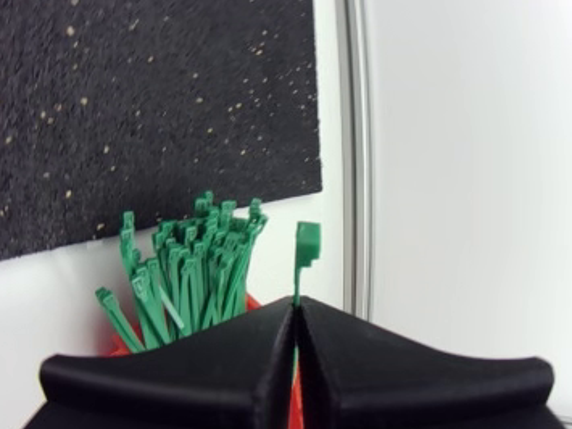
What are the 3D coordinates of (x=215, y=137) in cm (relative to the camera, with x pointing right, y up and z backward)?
(-7.0, 7.5, -34.9)

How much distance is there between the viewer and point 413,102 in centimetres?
51.9

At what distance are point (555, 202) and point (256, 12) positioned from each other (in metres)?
0.46

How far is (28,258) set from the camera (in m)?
0.22

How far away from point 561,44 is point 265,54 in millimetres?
403

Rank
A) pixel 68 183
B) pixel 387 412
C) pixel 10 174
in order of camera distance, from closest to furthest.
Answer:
pixel 387 412
pixel 10 174
pixel 68 183

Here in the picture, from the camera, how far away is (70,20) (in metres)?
0.22

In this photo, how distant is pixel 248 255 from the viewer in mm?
281

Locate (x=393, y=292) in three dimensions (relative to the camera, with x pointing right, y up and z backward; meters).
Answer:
(0.182, -0.134, -0.595)

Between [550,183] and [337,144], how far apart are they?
1.060 feet

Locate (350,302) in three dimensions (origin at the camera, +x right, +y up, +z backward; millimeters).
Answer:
(110, -151, -611)

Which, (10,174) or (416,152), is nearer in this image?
(10,174)

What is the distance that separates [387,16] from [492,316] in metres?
0.51

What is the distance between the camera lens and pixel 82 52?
233 mm

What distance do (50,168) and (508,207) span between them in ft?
1.77

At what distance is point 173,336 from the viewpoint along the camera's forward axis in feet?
0.84

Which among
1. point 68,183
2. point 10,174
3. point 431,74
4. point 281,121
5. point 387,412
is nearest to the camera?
point 387,412

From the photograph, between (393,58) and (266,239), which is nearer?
(266,239)

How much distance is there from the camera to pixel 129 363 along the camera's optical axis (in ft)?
0.15

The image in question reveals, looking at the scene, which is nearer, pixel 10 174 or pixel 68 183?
pixel 10 174

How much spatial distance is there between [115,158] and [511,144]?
19.04 inches

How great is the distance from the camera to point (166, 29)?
0.29 m

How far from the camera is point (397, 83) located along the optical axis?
0.53 meters
